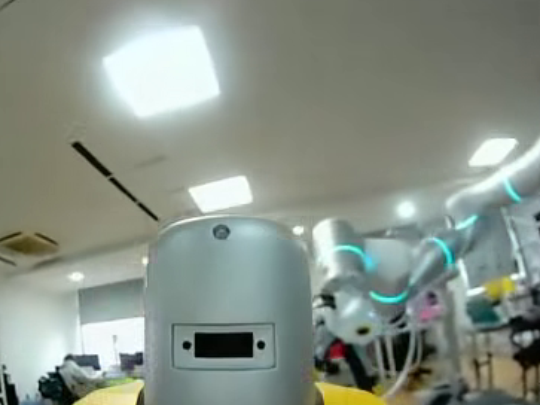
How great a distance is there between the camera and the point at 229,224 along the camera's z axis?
0.08m

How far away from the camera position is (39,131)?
6.073ft

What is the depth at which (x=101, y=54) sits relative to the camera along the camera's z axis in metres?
1.55

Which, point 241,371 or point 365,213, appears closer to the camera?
point 241,371

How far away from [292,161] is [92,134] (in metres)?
1.90

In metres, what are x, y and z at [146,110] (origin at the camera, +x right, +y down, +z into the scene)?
(-0.811, -0.645, 1.963)

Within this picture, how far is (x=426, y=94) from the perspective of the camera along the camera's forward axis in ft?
8.16

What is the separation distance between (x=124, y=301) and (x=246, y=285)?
563.9cm

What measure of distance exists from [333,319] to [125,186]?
2872 millimetres

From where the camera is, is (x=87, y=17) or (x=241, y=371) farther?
(x=87, y=17)

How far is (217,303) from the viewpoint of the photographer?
0.07 m

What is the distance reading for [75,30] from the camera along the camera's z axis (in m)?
1.32

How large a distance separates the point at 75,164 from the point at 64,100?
0.77 metres

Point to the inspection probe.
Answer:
(229, 375)

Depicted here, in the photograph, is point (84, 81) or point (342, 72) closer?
point (84, 81)

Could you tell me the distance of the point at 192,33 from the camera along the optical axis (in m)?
1.55

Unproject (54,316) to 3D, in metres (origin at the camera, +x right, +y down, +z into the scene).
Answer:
(-3.786, 1.895, 4.331)

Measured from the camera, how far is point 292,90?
2.28m
